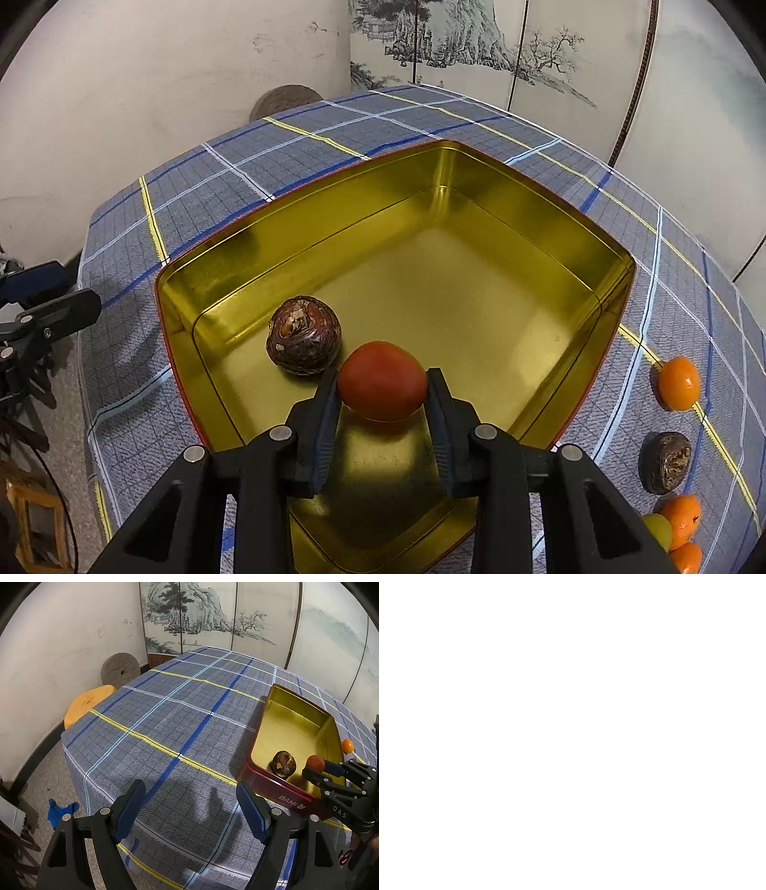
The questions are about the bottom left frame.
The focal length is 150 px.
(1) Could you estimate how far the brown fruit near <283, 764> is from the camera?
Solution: Roughly 17.1 cm.
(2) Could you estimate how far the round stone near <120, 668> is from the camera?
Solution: Roughly 122.7 cm.
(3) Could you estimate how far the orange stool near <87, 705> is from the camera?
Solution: Roughly 56.2 cm.
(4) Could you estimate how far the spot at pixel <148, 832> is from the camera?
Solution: Roughly 13.8 cm.
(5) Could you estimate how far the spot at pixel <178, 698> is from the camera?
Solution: Roughly 29.4 cm.
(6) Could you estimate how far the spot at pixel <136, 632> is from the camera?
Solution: Roughly 119.1 cm.
